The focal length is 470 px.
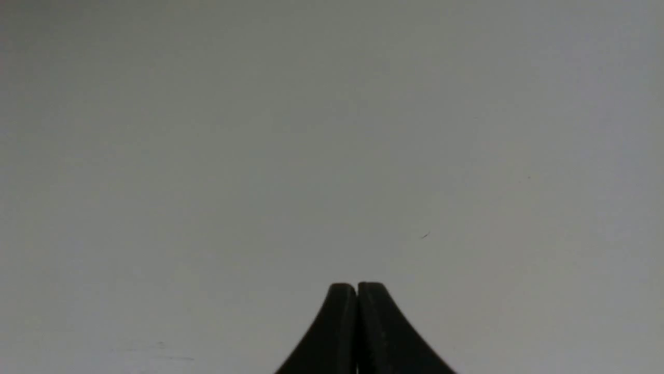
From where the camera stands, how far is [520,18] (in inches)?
12.30

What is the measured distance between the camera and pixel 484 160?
305 mm

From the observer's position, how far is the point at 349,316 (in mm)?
96

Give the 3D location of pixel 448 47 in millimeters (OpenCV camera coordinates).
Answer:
(71, -98, 313)

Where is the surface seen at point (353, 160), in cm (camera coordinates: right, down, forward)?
(0.7, -2.3, 31.1)

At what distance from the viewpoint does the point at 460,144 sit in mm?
307

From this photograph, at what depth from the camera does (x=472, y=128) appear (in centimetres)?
30.7

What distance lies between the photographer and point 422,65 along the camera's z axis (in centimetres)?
31.3

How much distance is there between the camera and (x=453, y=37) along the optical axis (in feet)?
1.03

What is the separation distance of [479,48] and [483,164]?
0.253 ft

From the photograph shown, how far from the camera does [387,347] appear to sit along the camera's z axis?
0.08m

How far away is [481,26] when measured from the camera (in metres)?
0.31

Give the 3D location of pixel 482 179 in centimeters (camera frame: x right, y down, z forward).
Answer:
(9.0, -1.0, 30.4)

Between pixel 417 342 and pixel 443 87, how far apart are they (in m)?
0.25
